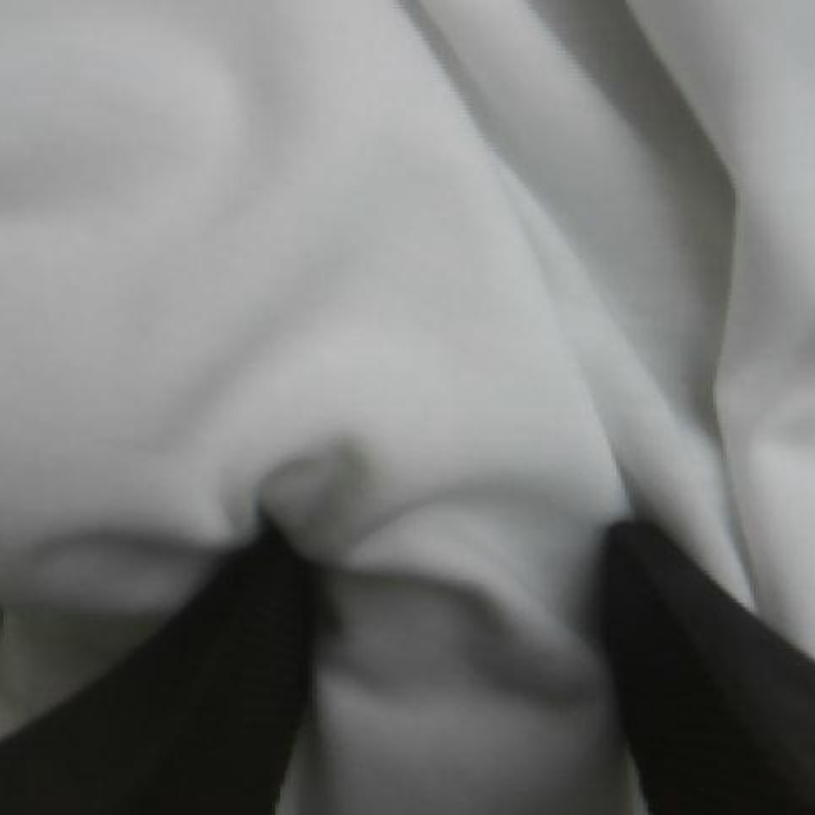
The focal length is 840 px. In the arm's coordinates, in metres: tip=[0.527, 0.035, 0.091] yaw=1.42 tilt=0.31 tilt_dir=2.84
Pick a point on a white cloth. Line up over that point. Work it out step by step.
White cloth: pixel (454, 284)
Where the gripper would land: (464, 586)
Offset right in the picture ~ -0.001 m
Offset up in the picture ~ 0.043 m
Picture right, in the arm's axes = (cos(yaw), sin(yaw)) = (cos(1.42), sin(1.42)) = (0.150, 0.989)
Picture up, in the arm's axes = (-sin(yaw), cos(yaw)) = (-0.989, 0.150)
Move = offset right * picture right + offset up * picture up = -0.001 * (0.150, 0.989) + 0.043 * (-0.989, 0.150) = (-0.043, 0.005) m
Goal = tip + move = (0.527, 0.035) + (-0.043, 0.005) = (0.484, 0.040) m
Distance to move = sqrt((-0.043)**2 + 0.005**2) = 0.043 m
Lined up before the move (within 0.02 m)? 0.043 >= 0.02, so no
